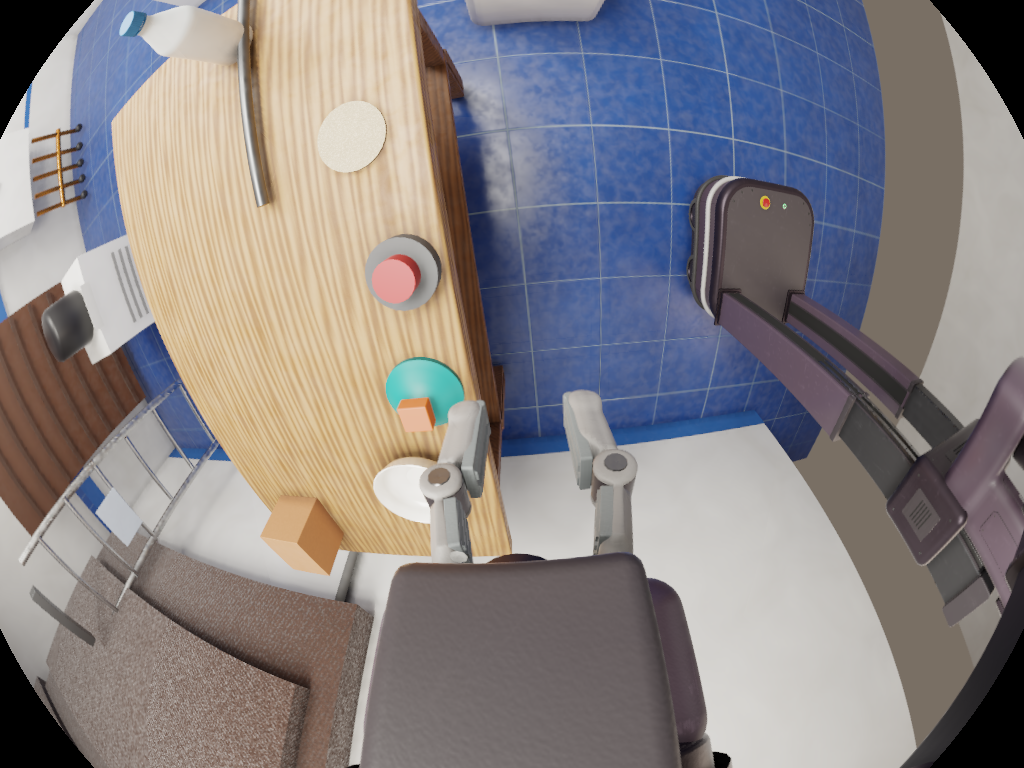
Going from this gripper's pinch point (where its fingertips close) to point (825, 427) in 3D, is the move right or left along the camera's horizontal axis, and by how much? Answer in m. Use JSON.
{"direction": "right", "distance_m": 0.735}

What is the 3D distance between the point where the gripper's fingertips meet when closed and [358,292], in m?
0.42

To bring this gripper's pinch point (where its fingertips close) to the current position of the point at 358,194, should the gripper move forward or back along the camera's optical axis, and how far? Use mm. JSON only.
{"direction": "forward", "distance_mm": 251}

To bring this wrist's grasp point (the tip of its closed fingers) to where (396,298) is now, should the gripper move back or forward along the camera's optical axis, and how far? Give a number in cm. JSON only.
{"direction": "forward", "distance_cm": 27.6}

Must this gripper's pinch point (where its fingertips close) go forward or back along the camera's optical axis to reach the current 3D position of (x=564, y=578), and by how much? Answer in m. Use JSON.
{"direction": "back", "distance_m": 0.085}

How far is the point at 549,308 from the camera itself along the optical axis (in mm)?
1350

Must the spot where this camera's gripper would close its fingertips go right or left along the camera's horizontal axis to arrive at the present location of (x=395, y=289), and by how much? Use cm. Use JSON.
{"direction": "left", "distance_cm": 14.7}

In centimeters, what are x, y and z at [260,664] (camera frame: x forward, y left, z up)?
(65.1, 85.6, -95.5)

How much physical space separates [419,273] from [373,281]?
59 millimetres

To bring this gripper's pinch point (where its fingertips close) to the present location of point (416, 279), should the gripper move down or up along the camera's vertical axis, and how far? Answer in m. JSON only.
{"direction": "up", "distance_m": 0.143}

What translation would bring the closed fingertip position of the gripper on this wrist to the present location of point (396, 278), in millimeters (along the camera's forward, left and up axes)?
(262, 144, 143)

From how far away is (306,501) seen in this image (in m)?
0.71

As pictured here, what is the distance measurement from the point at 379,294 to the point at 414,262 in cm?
5.9

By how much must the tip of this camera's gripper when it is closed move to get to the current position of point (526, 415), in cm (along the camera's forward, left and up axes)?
(153.3, -6.5, -13.6)

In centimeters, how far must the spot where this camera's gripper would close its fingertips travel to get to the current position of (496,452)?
95.0

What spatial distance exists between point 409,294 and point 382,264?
5.0cm

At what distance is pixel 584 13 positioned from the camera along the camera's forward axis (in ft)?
2.10

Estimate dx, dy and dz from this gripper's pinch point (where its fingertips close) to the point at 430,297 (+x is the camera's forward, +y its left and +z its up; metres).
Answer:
(0.306, 0.111, 0.129)

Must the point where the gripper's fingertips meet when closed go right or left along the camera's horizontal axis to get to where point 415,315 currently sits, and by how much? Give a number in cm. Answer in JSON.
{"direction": "left", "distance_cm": 14.3}

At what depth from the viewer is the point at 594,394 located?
0.12 metres
